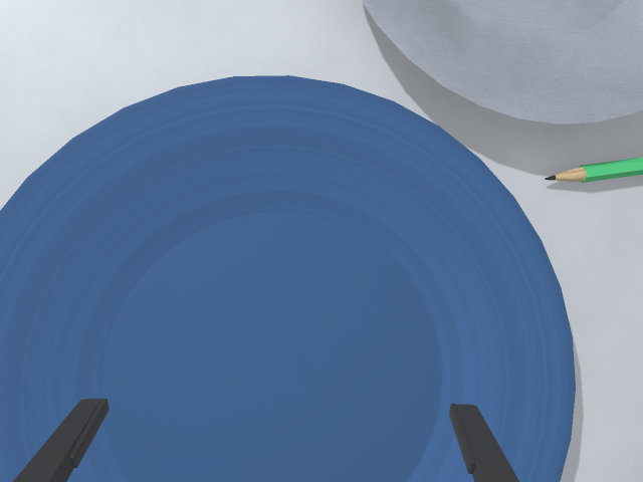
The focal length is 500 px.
The lateral shift required before the jaws line up with the plate @ (277,295) is 0.8 centimeters left.
Counting only the direction the gripper points, the plate @ (277,295) is ahead of the jaw tips by 8.7 centimeters.
The displacement from the fingertips to the spot at pixel (299,215) in the end-effector frame is 0.1 centimeters right, 1.6 centimeters up and 10.3 centimeters forward.
Relative to the end effector, the spot at pixel (602,337) falls on the right.
The gripper's remaining advance to be level with the spot at pixel (636,247) is 12.2 centimeters.
In the pointing direction, the distance still to close between the jaws and the spot at pixel (602,337) is 10.1 centimeters.
Relative to my fingers, the spot at pixel (636,247) is on my right.
